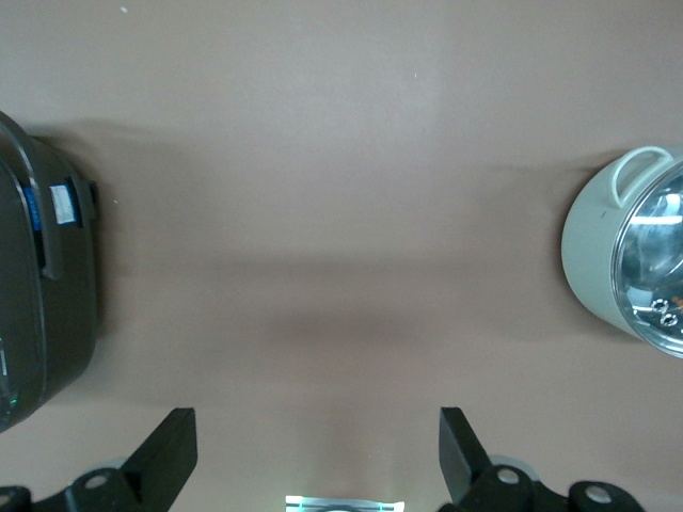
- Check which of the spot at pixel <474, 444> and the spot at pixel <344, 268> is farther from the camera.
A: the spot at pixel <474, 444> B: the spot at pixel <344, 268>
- B
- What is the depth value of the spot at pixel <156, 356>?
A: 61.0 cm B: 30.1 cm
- A
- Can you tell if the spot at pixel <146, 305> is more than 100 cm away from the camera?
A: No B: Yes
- A
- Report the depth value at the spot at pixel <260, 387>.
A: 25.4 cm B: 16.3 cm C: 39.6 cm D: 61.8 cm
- D
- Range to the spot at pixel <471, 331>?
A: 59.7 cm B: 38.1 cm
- A
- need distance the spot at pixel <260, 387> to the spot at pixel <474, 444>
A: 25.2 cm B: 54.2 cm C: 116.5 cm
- B
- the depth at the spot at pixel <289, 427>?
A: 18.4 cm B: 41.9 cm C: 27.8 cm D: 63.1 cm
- D
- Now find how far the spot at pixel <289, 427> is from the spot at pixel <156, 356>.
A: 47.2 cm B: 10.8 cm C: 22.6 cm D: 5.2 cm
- C
